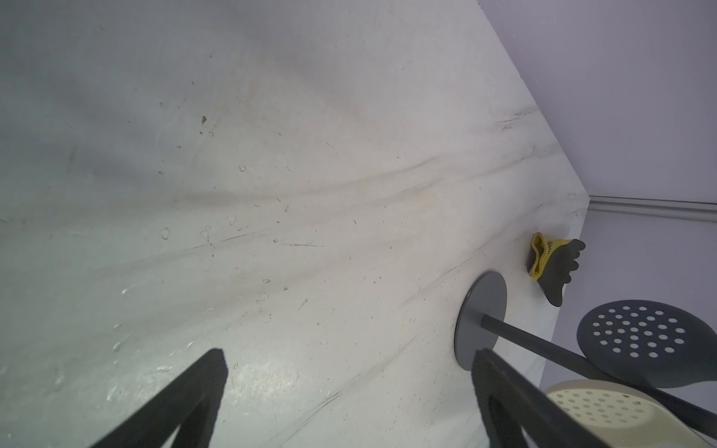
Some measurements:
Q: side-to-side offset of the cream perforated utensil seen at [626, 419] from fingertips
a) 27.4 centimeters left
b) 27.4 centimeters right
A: b
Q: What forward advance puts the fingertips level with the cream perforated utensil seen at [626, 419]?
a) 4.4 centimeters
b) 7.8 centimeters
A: b
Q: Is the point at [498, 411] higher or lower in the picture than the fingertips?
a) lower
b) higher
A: a
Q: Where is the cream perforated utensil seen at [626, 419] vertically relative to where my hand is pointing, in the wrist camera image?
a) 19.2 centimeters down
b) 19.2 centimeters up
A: a
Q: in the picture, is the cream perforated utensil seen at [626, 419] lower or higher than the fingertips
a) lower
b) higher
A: a
